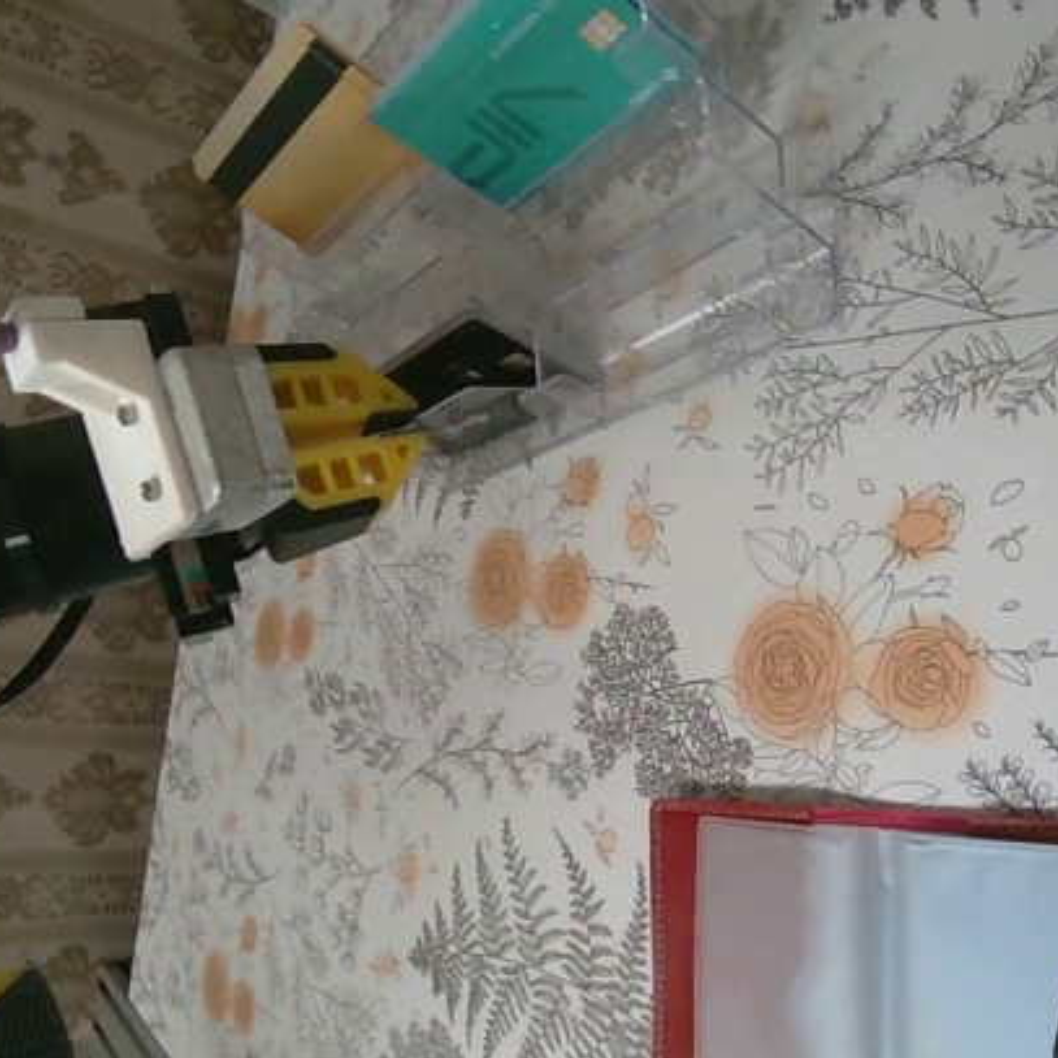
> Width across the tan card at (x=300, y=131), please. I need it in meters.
0.055 m
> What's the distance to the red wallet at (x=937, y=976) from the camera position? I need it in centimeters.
23.4 cm
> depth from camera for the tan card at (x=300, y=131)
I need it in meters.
0.342 m
